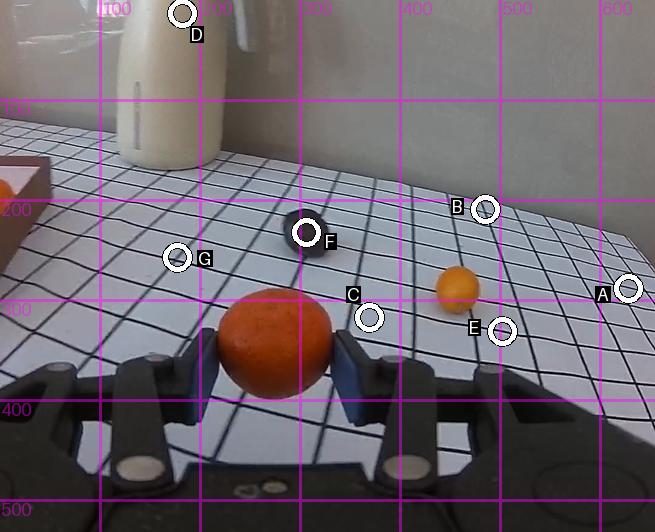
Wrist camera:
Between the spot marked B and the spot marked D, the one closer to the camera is the spot marked D.
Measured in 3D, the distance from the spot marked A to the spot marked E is 22 cm.
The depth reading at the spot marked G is 35 cm.
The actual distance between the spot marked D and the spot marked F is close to 28 cm.
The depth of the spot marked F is 37 cm.
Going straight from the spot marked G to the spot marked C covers 16 cm.
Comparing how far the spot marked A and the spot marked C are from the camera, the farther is the spot marked A.
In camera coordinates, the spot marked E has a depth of 33 cm.
